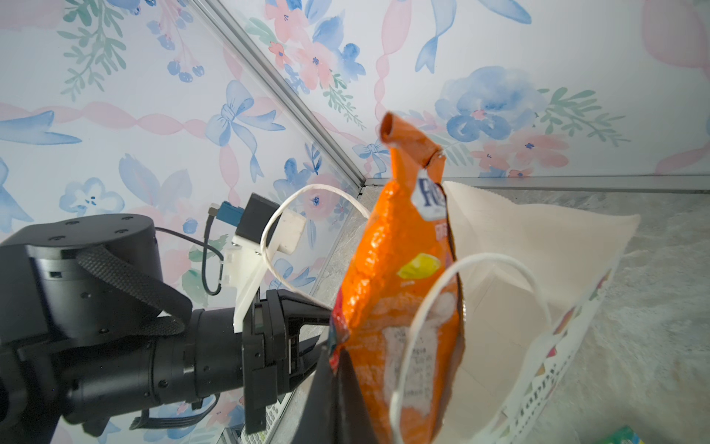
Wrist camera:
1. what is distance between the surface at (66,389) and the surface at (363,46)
In the real scene, the surface at (66,389) and the surface at (363,46) are separated by 51.6 centimetres, point to point.
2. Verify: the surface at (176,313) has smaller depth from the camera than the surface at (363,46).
Yep.
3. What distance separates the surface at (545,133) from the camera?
In camera coordinates, the surface at (545,133) has a depth of 39.3 centimetres.
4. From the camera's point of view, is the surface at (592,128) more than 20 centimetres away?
Yep.
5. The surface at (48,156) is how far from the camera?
The surface at (48,156) sits 38.0 centimetres from the camera.
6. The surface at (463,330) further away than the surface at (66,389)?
Nope.
